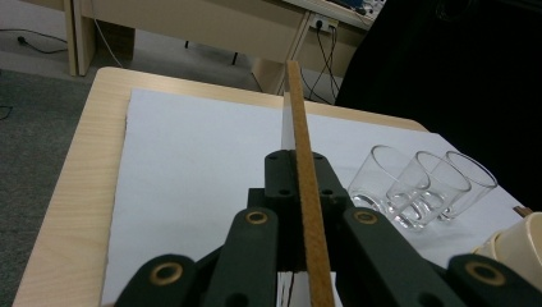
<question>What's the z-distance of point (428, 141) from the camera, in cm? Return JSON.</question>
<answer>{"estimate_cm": 65.6}</answer>
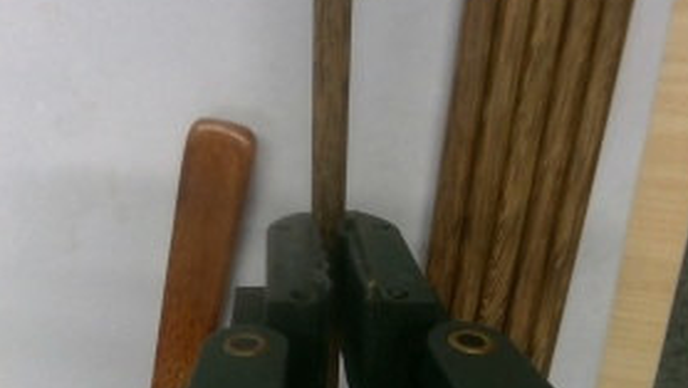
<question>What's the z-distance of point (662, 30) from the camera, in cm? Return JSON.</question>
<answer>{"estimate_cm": 12.9}</answer>
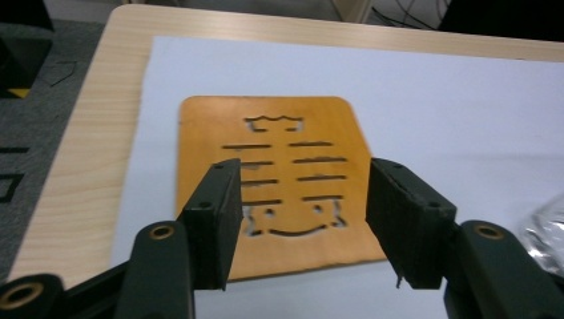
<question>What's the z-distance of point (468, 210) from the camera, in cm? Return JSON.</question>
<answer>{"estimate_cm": 20.8}</answer>
